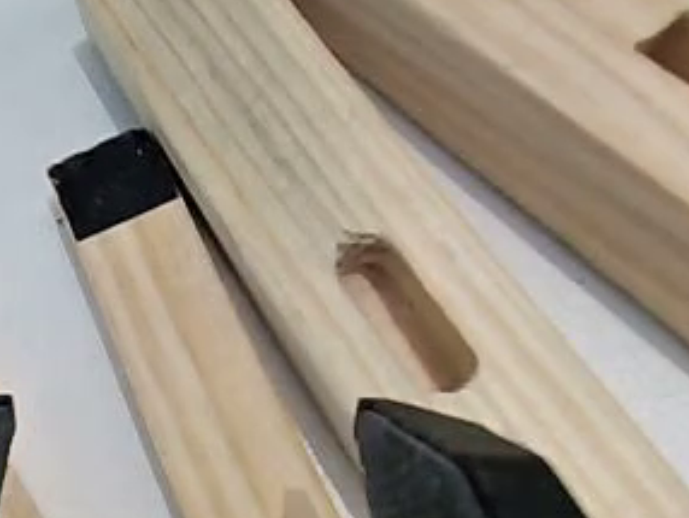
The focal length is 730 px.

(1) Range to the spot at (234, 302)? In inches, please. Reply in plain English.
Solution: 5.7 in.
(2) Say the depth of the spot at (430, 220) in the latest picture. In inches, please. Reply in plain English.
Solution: Around 5.4 in.
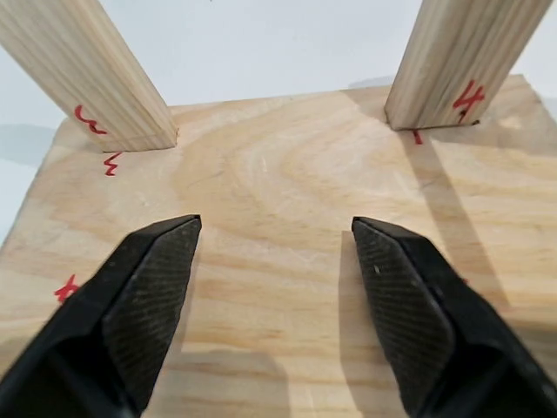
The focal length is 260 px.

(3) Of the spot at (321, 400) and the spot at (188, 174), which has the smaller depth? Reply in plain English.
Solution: The spot at (321, 400).
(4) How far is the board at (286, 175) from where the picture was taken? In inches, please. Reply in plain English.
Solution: About 4.7 in from the camera.
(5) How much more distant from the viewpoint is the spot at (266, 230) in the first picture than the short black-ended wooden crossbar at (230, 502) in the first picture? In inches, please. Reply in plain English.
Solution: Something like 0.8 in.
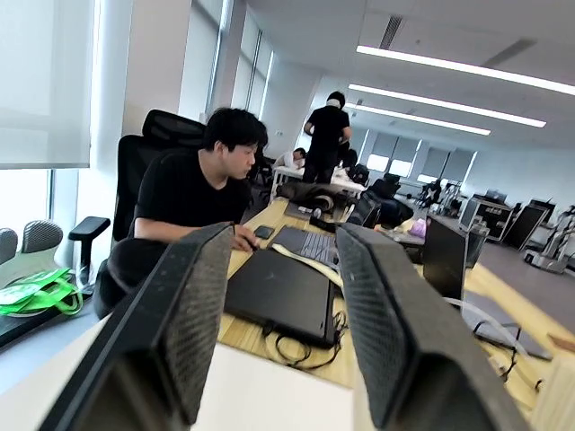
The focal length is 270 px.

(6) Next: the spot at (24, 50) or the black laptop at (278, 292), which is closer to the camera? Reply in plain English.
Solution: The black laptop at (278, 292) is closer to the camera.
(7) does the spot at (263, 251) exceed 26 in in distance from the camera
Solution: Yep
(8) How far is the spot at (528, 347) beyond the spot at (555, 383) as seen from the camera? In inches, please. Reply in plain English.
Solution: About 18.8 in.
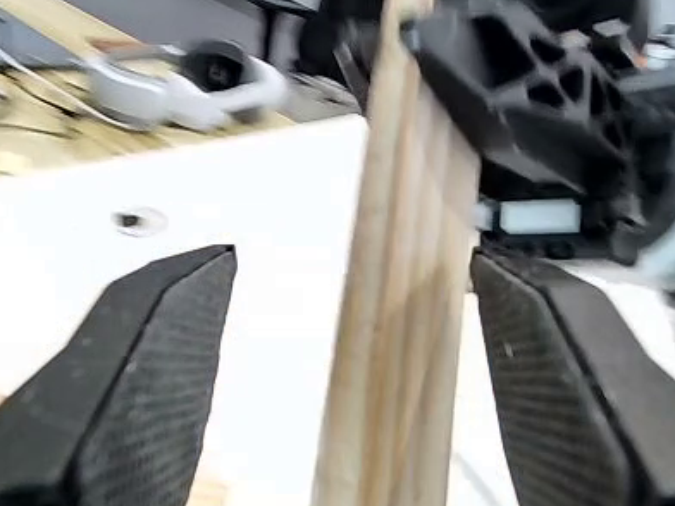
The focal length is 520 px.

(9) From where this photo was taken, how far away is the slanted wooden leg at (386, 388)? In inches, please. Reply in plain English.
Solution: 3.8 in from the camera.
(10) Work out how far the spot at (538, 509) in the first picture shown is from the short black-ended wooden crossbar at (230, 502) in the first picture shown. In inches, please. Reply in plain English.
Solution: My estimate is 2.5 in.
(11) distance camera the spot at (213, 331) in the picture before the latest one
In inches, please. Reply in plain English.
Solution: Depth: 3.0 in.
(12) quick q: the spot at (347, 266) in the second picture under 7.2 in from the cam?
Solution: Yep
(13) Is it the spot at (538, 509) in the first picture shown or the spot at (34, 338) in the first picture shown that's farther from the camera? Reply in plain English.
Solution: The spot at (34, 338) in the first picture shown is farther.
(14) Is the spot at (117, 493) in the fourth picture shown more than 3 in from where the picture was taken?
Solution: Nope
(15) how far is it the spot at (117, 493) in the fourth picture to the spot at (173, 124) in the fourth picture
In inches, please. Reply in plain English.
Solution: About 30.5 in.
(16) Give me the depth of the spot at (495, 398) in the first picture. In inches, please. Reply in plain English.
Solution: 4.9 in, roughly.
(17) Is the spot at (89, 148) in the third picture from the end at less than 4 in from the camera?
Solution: Nope
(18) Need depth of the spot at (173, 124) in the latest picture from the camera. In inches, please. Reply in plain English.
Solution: 30.4 in, roughly.
